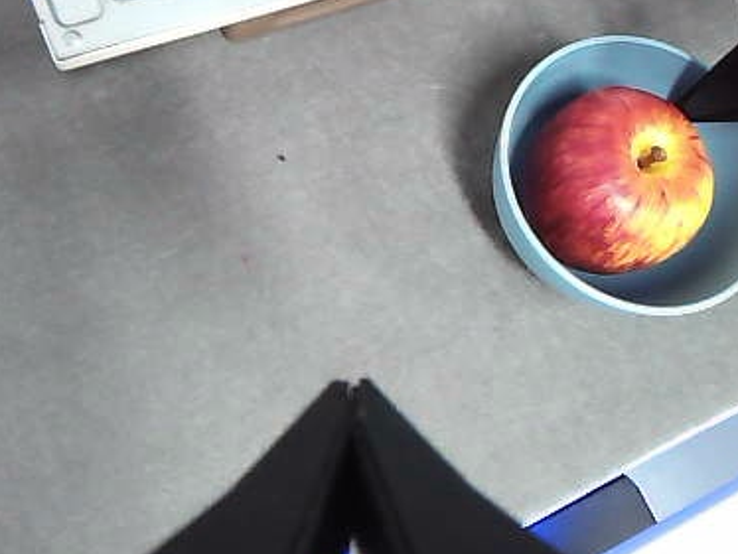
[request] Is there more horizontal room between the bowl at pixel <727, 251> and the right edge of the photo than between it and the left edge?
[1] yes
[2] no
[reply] [2] no
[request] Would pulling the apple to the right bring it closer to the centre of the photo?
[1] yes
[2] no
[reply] [2] no
